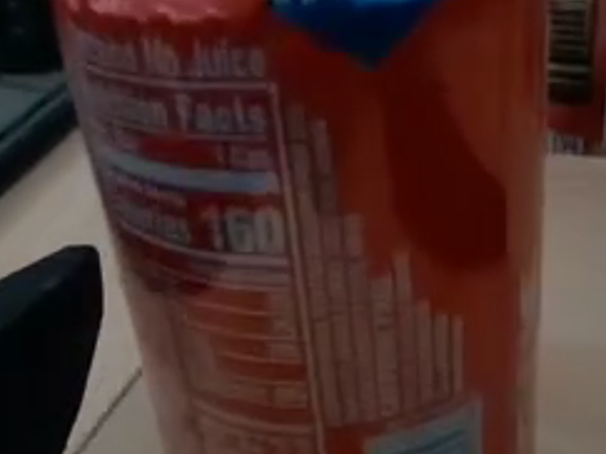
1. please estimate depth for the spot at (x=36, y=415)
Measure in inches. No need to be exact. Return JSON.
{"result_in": 3}
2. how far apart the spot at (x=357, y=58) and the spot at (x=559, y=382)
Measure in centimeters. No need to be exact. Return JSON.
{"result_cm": 12}
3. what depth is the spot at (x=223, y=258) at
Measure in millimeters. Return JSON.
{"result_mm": 109}
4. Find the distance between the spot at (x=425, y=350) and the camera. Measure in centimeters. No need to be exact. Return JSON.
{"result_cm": 12}
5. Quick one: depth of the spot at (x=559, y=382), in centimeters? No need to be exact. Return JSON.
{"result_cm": 19}
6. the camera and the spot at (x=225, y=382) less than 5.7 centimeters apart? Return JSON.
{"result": false}
